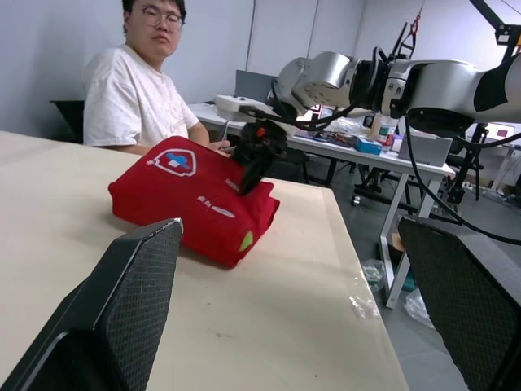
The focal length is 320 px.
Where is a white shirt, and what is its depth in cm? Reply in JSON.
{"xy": [134, 105], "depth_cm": 89.4}
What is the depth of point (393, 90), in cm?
35.7
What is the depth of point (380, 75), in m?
0.37
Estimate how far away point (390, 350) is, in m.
0.28
